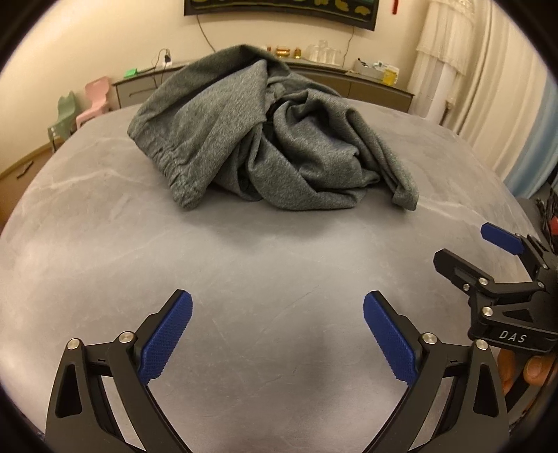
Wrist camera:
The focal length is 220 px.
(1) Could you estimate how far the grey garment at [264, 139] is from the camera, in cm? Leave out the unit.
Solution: 17.1
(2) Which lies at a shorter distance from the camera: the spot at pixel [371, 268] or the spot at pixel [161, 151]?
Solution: spot at pixel [371, 268]
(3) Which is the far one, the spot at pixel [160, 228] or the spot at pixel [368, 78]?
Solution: spot at pixel [368, 78]
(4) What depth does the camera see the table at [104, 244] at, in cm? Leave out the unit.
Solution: 15.8
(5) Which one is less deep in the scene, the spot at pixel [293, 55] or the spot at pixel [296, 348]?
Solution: spot at pixel [296, 348]
